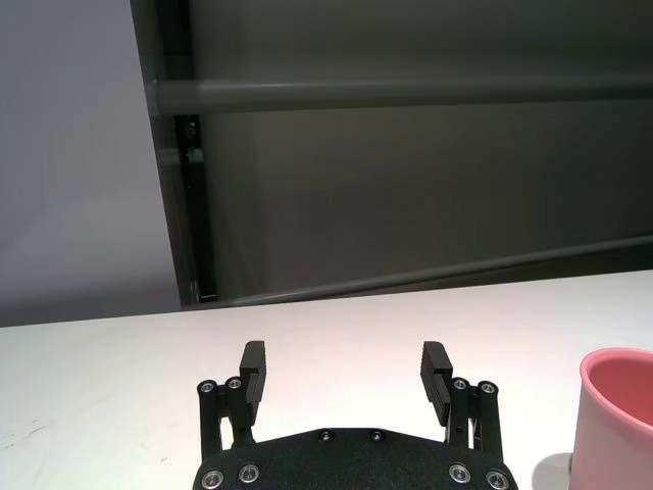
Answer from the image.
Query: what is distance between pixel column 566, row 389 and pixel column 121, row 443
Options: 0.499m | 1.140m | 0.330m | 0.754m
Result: 0.330m
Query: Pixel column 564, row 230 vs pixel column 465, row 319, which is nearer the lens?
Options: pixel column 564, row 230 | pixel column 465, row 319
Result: pixel column 465, row 319
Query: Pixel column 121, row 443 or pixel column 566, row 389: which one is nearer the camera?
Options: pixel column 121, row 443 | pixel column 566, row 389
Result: pixel column 121, row 443
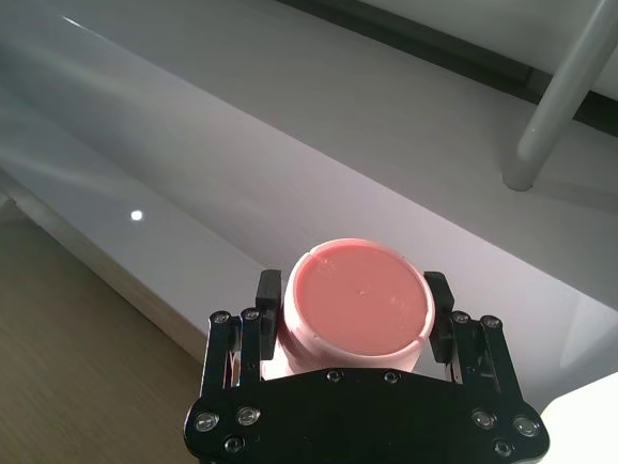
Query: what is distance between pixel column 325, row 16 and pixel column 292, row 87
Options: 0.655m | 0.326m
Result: 0.326m
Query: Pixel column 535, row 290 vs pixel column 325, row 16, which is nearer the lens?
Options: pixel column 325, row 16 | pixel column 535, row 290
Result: pixel column 535, row 290
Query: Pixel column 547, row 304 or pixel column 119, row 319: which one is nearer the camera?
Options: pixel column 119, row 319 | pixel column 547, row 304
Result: pixel column 547, row 304
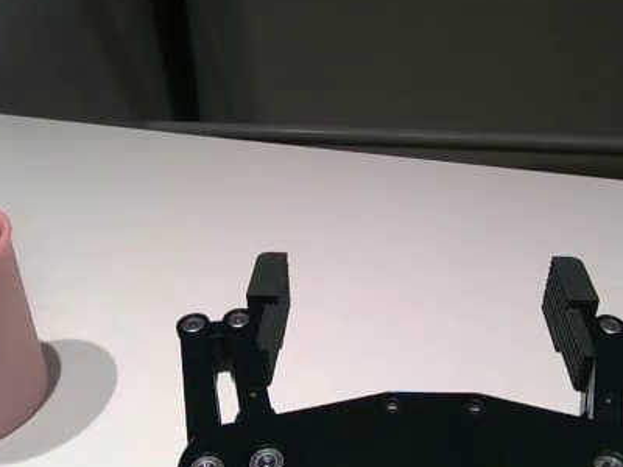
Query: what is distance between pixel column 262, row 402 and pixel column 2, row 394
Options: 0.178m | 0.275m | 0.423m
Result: 0.178m
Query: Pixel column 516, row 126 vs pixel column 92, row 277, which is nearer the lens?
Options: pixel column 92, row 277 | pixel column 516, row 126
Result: pixel column 92, row 277
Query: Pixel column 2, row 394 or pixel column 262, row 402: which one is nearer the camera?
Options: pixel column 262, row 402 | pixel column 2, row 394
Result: pixel column 262, row 402
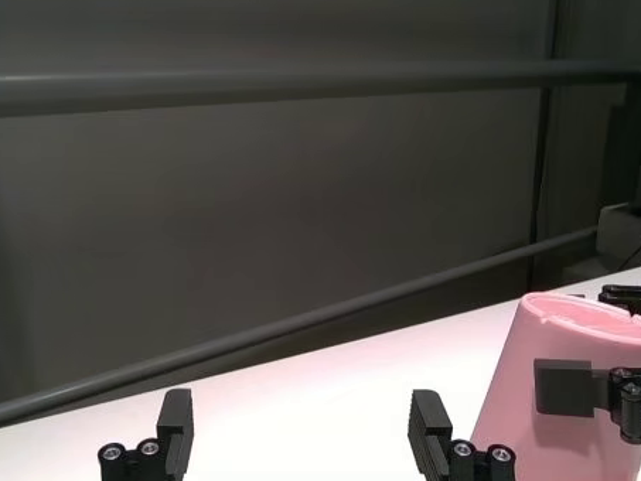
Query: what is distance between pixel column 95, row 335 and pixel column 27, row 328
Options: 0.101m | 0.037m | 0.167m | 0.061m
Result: 0.101m
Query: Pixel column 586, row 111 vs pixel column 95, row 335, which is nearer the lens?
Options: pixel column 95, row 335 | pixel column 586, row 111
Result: pixel column 95, row 335
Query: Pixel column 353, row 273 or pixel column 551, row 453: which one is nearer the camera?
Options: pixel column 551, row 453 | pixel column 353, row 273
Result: pixel column 551, row 453
